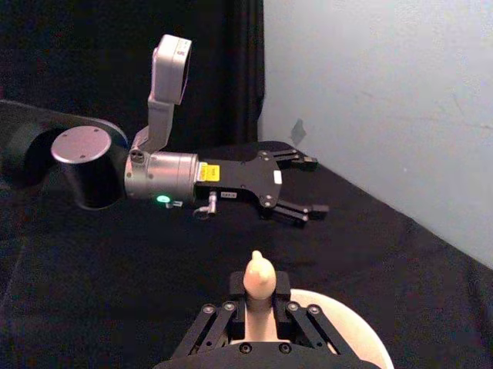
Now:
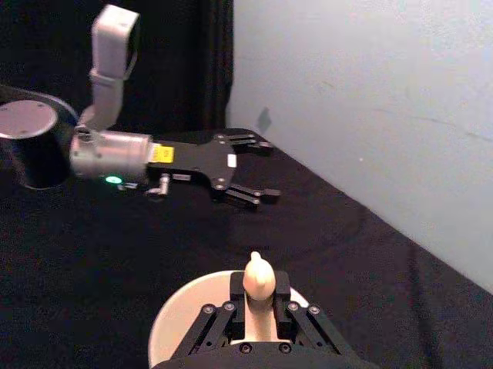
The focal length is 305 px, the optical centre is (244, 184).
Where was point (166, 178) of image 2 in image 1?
[214, 197]
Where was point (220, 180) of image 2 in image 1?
[268, 197]
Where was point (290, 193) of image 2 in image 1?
[330, 205]
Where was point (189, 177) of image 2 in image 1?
[235, 194]
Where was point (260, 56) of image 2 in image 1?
[293, 68]
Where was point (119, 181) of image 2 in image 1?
[168, 200]
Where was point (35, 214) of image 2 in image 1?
[86, 232]
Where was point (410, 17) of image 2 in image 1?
[456, 21]
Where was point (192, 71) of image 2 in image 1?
[225, 86]
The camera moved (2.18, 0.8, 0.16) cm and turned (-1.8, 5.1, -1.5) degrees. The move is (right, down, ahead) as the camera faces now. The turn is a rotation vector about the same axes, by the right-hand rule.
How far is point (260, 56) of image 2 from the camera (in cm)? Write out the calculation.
Same point in image 1: (293, 68)
Lens distortion: small
With the camera's turn undone = (293, 68) rotated by (1.8, -5.1, 1.5) degrees = (269, 59)
Shift in x = 269 − 260 = 9 px, too small to triangulate
Depth by eye ≈ 76.5 cm
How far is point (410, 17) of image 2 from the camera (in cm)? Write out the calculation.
Same point in image 1: (456, 21)
Lens distortion: small
With the camera's turn undone = (456, 21) rotated by (1.8, -5.1, 1.5) degrees = (425, 23)
Shift in x = 425 − 410 = 15 px
Pixels from centre = 425 − 244 = 181 px
Depth = (focal length × move right − pixels from centre × move ahead) / shift = (305 × 2.18 − 181 × 0.16) / 15 = (664.9 − 28.96) / 15 = 635.94 / 15 = 42.4 cm
